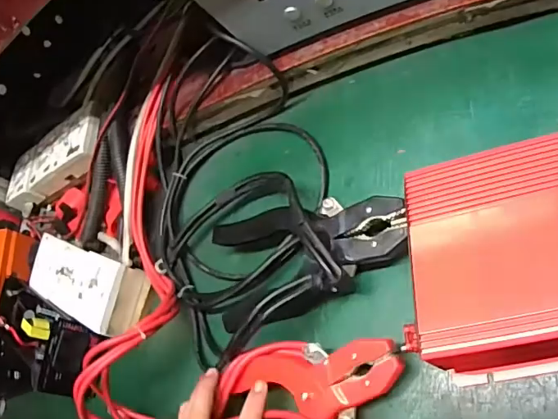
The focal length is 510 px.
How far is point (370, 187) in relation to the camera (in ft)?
1.511

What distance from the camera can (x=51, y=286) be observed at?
2.139ft

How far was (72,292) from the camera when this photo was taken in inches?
23.95

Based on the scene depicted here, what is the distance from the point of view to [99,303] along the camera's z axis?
1.846 feet

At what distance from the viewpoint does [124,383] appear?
601 mm

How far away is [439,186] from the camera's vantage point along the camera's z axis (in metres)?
0.347

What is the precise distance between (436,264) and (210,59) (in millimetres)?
428

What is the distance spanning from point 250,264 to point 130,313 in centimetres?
17.1

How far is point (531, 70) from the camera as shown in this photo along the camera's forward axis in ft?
1.316

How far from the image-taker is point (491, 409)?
32.4 cm

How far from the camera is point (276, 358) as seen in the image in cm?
42.6

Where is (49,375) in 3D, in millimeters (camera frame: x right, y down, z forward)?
(-301, 192, 567)

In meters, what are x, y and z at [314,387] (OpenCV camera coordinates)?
(0.025, 0.143, 0.391)

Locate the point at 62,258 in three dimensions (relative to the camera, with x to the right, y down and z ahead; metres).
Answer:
(-0.306, 0.057, 0.656)
